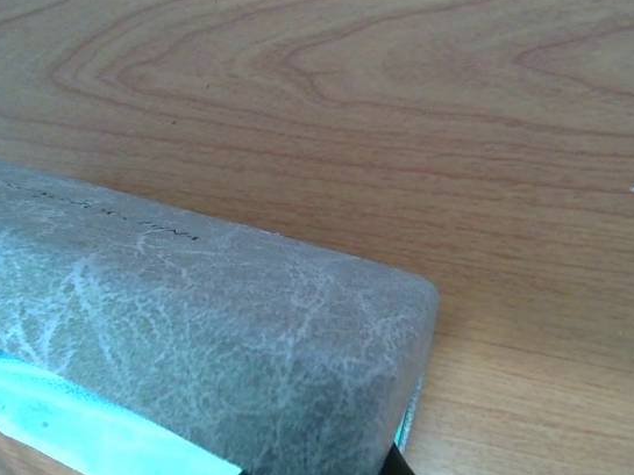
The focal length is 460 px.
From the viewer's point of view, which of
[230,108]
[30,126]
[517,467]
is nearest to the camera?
[517,467]

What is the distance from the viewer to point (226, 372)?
0.222 ft

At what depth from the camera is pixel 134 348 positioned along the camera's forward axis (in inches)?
2.86

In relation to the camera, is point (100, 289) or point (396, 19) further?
point (396, 19)

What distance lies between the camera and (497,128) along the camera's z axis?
0.12m

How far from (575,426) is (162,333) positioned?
4.02 inches

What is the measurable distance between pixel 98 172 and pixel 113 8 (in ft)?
0.20

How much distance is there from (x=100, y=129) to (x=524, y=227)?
0.482 ft

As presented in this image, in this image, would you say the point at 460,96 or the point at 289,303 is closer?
the point at 289,303

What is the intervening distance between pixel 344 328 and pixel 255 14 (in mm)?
114

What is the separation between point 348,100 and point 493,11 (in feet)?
0.15

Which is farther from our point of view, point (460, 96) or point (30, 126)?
point (30, 126)

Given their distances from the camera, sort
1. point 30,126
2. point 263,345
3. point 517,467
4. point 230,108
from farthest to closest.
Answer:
point 30,126
point 230,108
point 517,467
point 263,345

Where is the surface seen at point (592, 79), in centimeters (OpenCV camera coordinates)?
(6.9, -3.9, 11.1)

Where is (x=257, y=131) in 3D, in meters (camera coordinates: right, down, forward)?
(-0.019, -0.033, 0.144)

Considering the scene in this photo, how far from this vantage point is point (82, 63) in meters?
0.17

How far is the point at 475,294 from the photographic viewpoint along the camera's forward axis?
0.12m

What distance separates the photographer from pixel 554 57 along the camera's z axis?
0.11 metres

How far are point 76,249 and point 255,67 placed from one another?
0.08 meters

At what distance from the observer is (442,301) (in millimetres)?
123

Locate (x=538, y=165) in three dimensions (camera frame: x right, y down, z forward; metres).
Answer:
(0.057, -0.019, 0.115)

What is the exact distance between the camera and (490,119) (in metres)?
0.12

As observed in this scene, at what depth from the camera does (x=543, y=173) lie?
11.5 centimetres
